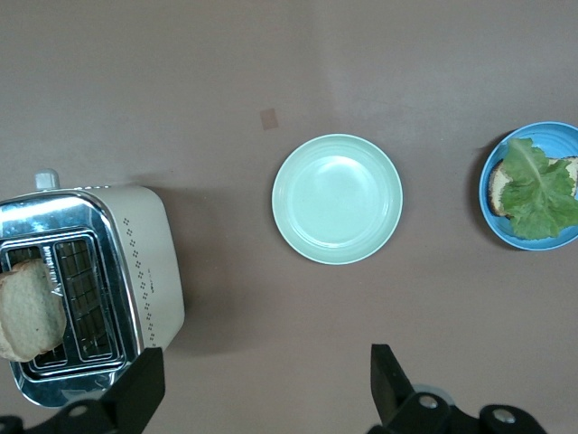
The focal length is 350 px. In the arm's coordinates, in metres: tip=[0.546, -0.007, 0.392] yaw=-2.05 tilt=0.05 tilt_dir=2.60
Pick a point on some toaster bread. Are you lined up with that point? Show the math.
Toaster bread: at (32, 307)
Spot straight below the gripper: (286, 227)
Error right in the image: about -0.271 m
Error up in the image: about -0.053 m
Image right, in the arm's axes = (cos(yaw), sin(yaw)) = (cos(-2.05), sin(-2.05)) = (-0.461, -0.887)
Image up, in the arm's axes = (-sin(yaw), cos(yaw)) = (0.887, -0.461)
Move = error right * image right + error up * image up = -0.271 * (-0.461, -0.887) + (-0.053) * (0.887, -0.461) = (0.078, 0.265) m
Goal = tip + move = (0.546, -0.007) + (0.078, 0.265) = (0.624, 0.258) m
Length of the move = sqrt(0.078^2 + 0.265^2) = 0.276 m
Lined up (within 0.02 m)? 0.276 >= 0.02, so no
